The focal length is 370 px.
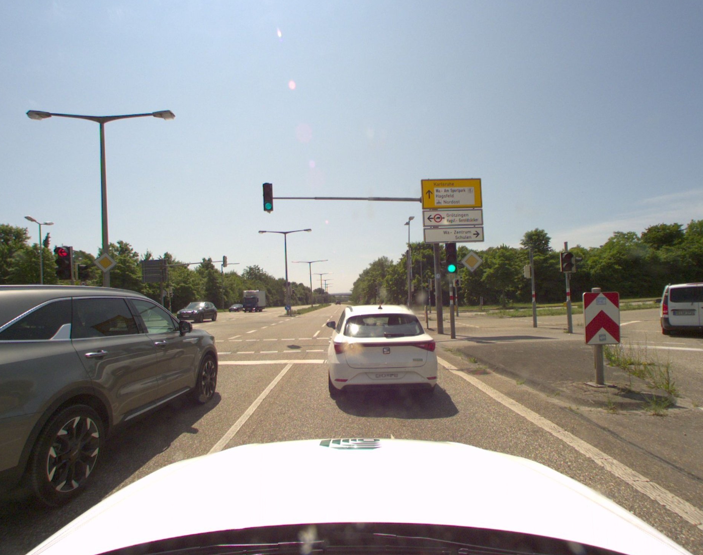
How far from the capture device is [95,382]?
306 cm

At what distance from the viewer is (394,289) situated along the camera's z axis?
61990 mm

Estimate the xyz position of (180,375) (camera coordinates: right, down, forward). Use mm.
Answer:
(-2227, 1258, 4676)

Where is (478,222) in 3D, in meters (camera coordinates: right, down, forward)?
(5.36, -2.28, 15.88)

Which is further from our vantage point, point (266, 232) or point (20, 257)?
point (20, 257)

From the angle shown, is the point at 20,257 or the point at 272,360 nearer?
the point at 272,360

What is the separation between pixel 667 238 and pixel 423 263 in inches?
1611

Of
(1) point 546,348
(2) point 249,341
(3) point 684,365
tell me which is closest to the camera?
(3) point 684,365

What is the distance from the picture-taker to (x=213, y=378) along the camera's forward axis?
577 cm

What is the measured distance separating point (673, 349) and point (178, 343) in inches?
464

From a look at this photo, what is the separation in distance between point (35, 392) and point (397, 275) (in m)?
61.3

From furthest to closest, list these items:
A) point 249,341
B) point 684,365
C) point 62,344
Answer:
point 249,341, point 684,365, point 62,344

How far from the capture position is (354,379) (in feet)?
16.4

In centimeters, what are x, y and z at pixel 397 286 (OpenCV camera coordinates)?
(777, 154, 6279)

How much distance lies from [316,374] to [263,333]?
1080 cm

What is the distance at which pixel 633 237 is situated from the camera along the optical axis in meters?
57.9

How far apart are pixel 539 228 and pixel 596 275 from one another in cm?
1028

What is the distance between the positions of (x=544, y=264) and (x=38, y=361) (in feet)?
189

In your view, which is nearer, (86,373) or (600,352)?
(86,373)

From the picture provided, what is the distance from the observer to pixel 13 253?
47.5 metres

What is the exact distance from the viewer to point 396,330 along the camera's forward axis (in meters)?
5.32

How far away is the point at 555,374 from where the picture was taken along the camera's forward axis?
6.22 metres

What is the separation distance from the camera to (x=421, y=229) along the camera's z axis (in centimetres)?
1564
